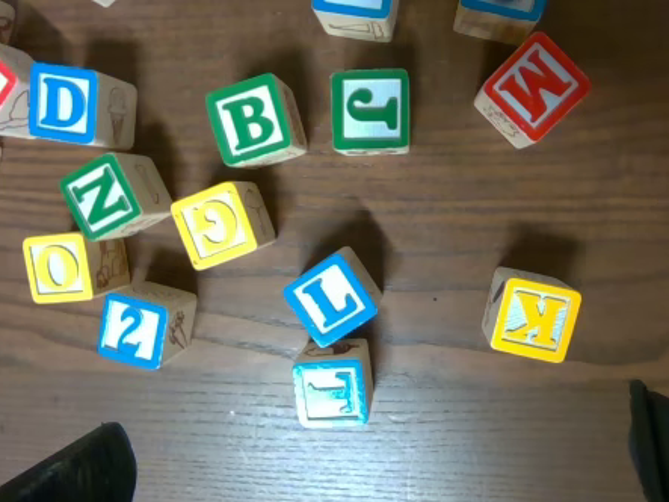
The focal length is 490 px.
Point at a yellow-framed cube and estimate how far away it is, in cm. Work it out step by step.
Position in the image: (77, 269)
Opposite edges: (73, 234), (80, 300)
Size in the image = sqrt((80 - 73)^2 + (300 - 234)^2) = 66 px
True size: about 2.9 cm
Depth = focal length * true size / size in the image = 490 * 2.9 / 66 = 21.5 cm
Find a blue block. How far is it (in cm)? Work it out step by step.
Position in the image: (64, 88)
Opposite edges: (61, 140), (65, 66)
Size in the image = sqrt((65 - 61)^2 + (140 - 66)^2) = 74 px
True size: about 3.0 cm
Depth = focal length * true size / size in the image = 490 * 3.0 / 74 = 19.9 cm
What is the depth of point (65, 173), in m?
0.238
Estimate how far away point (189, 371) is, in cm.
24.7
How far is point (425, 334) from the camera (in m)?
0.232
